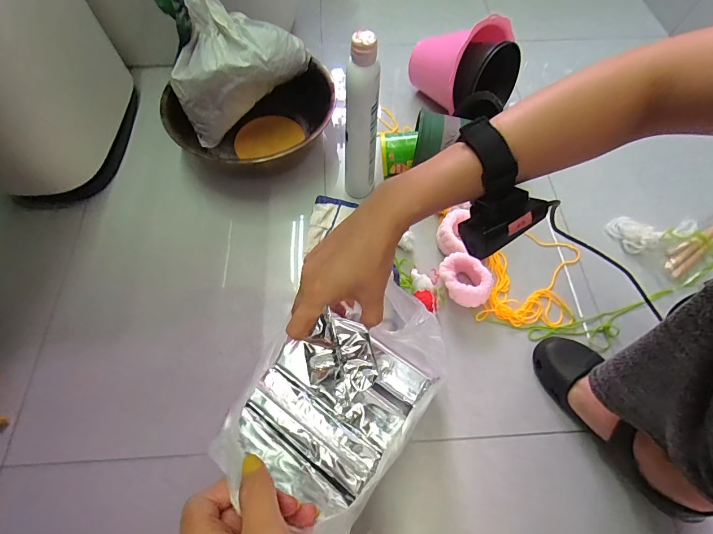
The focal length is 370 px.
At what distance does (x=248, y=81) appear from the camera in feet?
1.898

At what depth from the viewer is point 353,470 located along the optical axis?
0.371 m

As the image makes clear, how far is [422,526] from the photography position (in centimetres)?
43.4

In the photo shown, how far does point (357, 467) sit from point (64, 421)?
1.252 ft

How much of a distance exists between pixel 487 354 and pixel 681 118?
356mm

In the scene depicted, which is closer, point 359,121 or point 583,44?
point 359,121

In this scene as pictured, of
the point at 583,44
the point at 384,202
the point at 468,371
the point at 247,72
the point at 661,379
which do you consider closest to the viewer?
the point at 384,202

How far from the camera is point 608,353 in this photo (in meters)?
0.508

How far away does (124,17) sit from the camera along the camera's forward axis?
65.5 centimetres

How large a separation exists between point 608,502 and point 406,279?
36.5 centimetres

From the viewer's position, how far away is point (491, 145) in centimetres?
27.3

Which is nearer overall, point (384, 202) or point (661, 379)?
point (384, 202)

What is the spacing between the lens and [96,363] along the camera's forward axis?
0.484 meters

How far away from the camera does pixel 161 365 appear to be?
498 millimetres

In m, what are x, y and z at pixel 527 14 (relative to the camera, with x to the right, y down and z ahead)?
(0.469, -0.693, 1.003)

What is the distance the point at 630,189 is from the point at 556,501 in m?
0.503

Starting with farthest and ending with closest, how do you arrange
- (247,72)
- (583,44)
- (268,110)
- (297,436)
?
(583,44) → (268,110) → (247,72) → (297,436)

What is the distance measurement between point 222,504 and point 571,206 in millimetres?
706

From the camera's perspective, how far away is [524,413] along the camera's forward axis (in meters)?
0.485

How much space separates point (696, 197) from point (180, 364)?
0.844 meters

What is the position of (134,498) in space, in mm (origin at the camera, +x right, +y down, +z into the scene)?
(-263, 275, 433)

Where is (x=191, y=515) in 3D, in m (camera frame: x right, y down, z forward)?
(-0.089, 0.134, 0.197)

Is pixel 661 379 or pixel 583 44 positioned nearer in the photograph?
pixel 661 379
